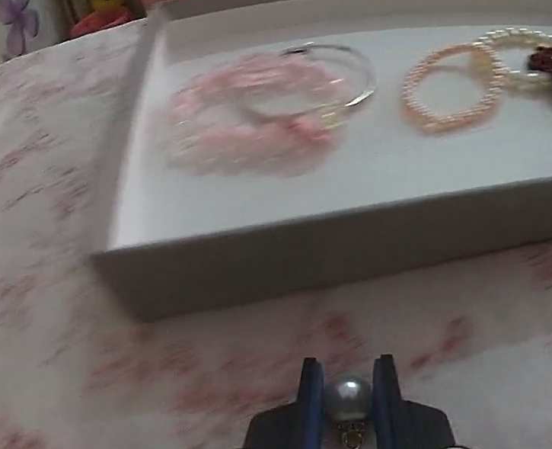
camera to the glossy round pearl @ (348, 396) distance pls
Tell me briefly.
Around 0.12 metres.
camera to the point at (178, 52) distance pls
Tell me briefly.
Around 0.27 metres.
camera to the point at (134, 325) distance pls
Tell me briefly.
Around 0.15 metres.
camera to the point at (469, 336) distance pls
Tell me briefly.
Around 0.13 metres.
